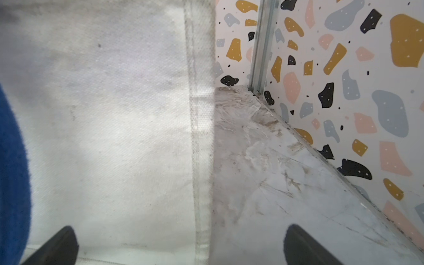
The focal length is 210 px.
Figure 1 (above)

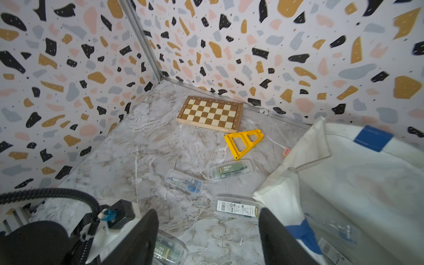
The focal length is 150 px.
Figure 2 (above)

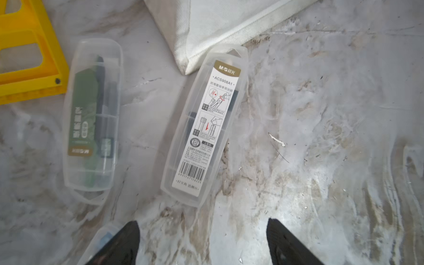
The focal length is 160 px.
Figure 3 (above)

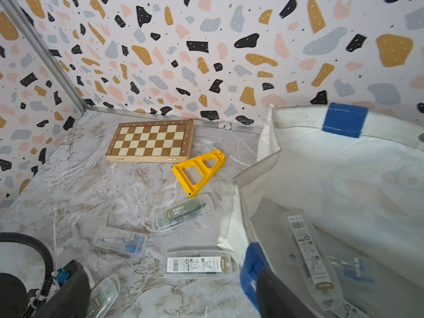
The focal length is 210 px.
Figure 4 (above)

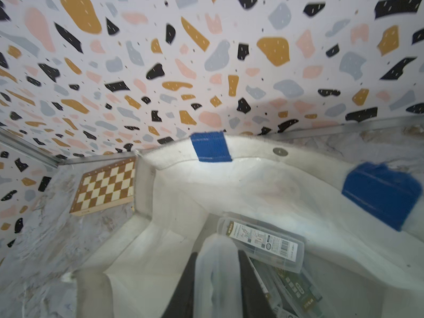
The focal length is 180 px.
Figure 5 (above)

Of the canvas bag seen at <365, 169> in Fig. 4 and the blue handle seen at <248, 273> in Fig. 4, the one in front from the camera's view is the blue handle.
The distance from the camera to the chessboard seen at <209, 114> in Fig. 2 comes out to 23 in.
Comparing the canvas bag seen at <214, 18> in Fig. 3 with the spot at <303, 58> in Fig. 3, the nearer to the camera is the canvas bag seen at <214, 18> in Fig. 3.
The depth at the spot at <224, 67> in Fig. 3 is 6 in.
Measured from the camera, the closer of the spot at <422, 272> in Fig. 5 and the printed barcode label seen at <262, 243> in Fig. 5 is the spot at <422, 272> in Fig. 5.
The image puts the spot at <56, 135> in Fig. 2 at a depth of 21 in.
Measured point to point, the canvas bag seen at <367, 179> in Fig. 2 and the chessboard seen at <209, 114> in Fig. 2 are 18 in apart.
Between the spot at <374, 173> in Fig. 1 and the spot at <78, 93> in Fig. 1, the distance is 15 in.
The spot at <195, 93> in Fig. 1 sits 4 in from the camera.
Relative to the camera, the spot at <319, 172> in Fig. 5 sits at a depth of 6 in.
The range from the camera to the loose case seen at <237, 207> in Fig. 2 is 16 in.
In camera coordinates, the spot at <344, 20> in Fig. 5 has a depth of 10 in.
